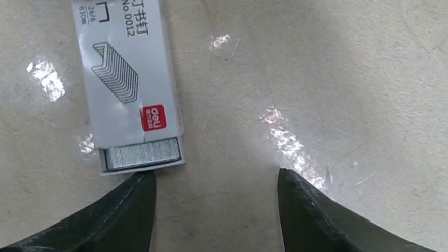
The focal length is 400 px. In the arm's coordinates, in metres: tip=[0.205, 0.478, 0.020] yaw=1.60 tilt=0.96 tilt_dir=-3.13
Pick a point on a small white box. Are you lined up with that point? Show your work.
Small white box: pixel (133, 101)
Spot straight below the gripper: (215, 177)
Offset right in the image ≈ -0.032 m
Offset up in the image ≈ 0.029 m
Image right, in the arm's axes = (cos(yaw), sin(yaw)) = (cos(1.60), sin(1.60)) = (-0.029, 1.000)
Image up, in the arm's axes = (-sin(yaw), cos(yaw)) = (-1.000, -0.029)
Move = offset right × image right + offset up × image up = -0.032 × (-0.029, 1.000) + 0.029 × (-1.000, -0.029) = (-0.028, -0.033) m
New position = tip + move = (0.205, 0.478) + (-0.028, -0.033) = (0.177, 0.445) m
Length of the move = √((-0.028)² + (-0.033)²) = 0.043 m
Lined up (within 0.02 m)? 0.043 ≥ 0.02, so no
